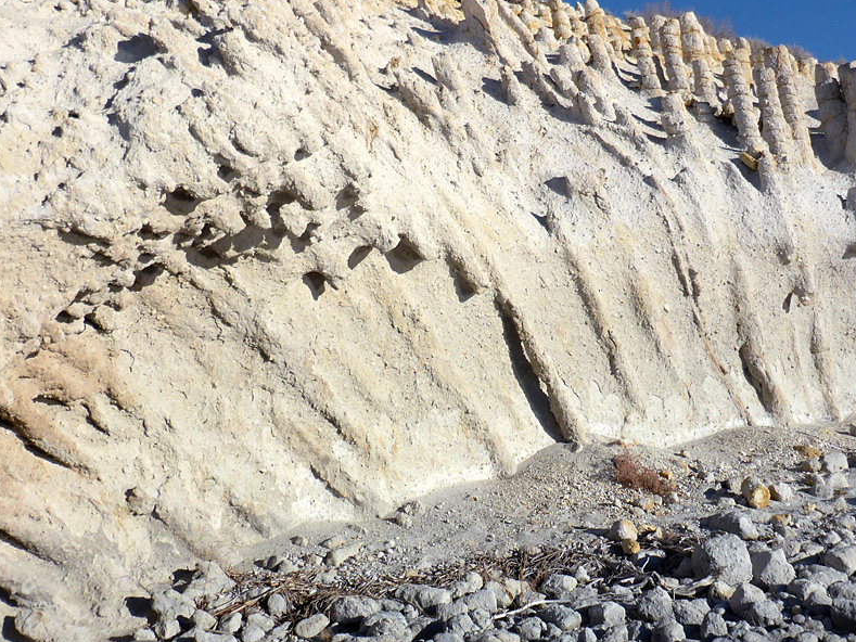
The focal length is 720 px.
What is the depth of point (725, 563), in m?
3.873
